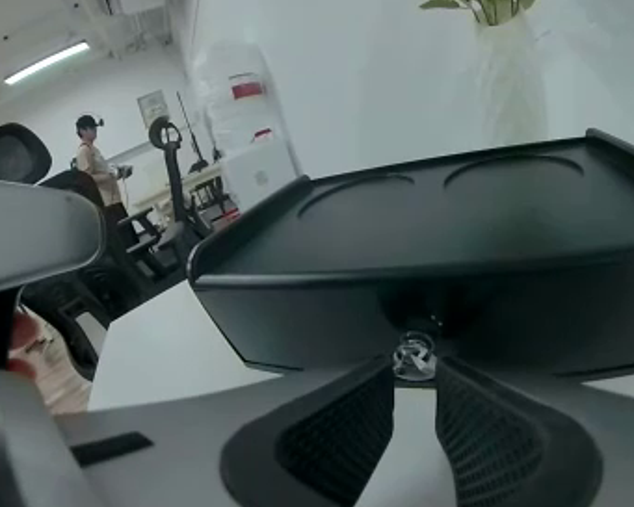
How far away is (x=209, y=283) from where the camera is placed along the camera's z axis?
0.15m

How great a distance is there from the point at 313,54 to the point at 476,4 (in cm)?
71.1

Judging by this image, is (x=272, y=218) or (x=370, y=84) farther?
(x=370, y=84)

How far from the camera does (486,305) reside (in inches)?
3.20

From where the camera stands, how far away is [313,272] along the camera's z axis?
4.51 inches

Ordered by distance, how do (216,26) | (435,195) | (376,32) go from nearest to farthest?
(435,195), (376,32), (216,26)

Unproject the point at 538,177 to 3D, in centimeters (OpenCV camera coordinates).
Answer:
(11.2, -3.9, 11.1)

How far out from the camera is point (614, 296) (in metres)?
0.06

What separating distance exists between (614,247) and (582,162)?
0.09 metres

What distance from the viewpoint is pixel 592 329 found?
66 mm

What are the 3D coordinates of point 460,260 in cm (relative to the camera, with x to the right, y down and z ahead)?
(4.6, 0.3, 8.3)

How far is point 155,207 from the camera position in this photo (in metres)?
2.43

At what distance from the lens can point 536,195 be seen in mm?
101

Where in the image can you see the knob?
(413,355)

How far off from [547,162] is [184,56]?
4.75m

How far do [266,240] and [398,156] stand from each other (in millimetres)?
535

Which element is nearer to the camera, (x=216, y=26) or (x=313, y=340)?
(x=313, y=340)

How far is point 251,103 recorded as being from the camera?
116.9cm
